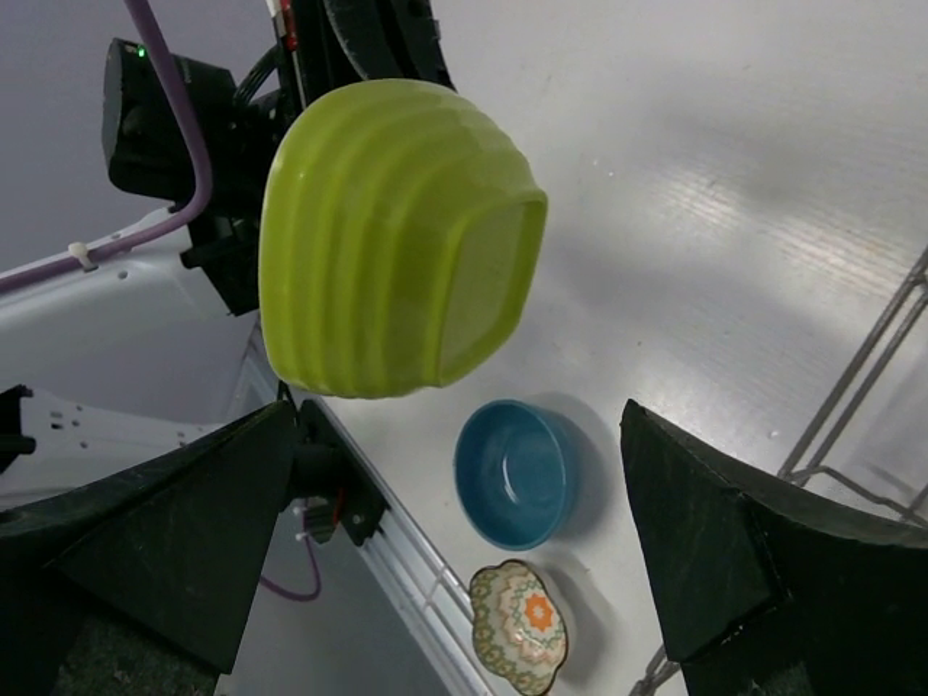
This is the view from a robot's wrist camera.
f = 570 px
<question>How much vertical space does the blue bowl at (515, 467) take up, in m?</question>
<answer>0.041 metres</answer>
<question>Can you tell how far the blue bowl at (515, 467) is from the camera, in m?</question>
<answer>0.487 metres</answer>
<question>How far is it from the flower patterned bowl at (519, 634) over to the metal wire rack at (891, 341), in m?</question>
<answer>0.344 metres</answer>
